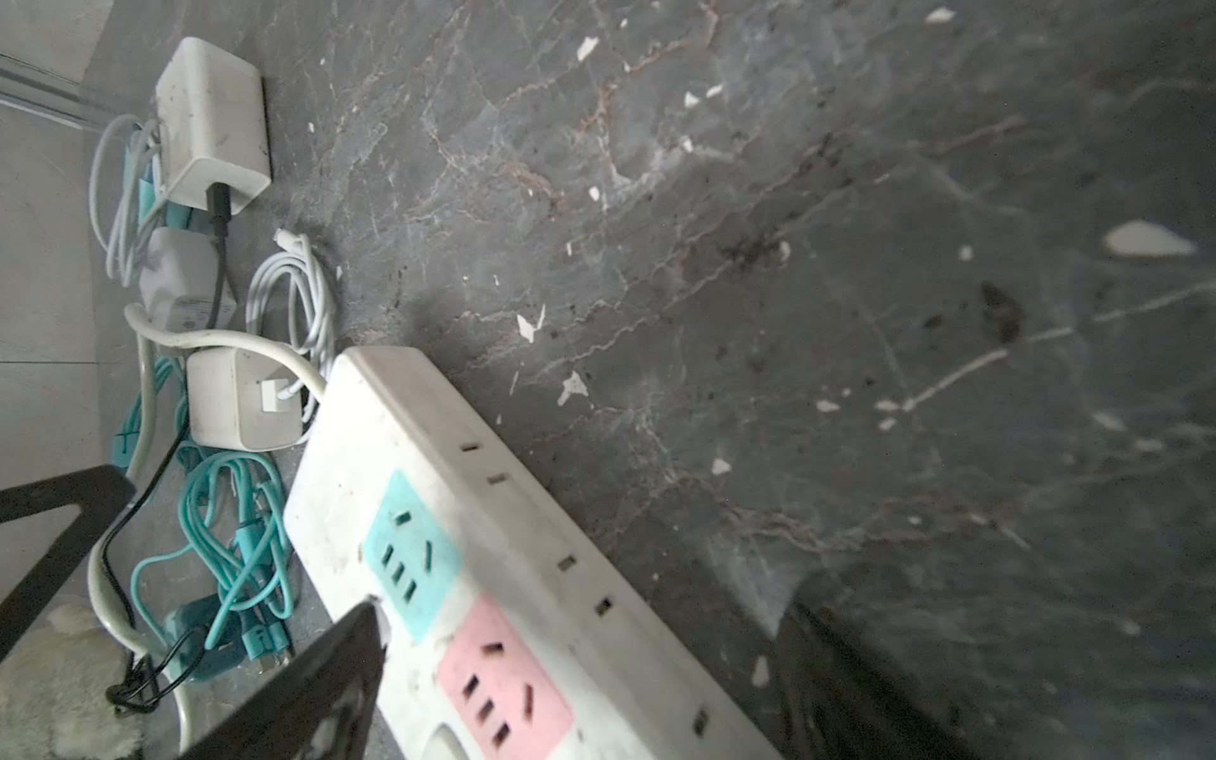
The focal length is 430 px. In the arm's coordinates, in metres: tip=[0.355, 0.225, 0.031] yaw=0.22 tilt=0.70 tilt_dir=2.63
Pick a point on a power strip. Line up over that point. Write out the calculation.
Power strip: pixel (534, 663)
Where the gripper would land: (591, 620)
Gap right in the image ≈ -0.011 m
Gap up in the image ≈ -0.009 m
Image right, in the arm's axes = (cos(yaw), sin(yaw)) = (cos(0.22), sin(0.22)) = (0.976, 0.218)
Image up, in the arm's axes = (-sin(yaw), cos(yaw)) = (-0.218, 0.976)
Move = gap right × image right + gap up × image up = -0.011 × (0.976, 0.218) + (-0.009) × (-0.218, 0.976) = (-0.009, -0.011) m
New position = tip + move = (0.355, 0.225) + (-0.009, -0.011) = (0.346, 0.214) m
Distance to move = √((-0.009)² + (-0.011)²) = 0.014 m
Lined up already (within 0.02 m)? 0.014 < 0.02, so yes
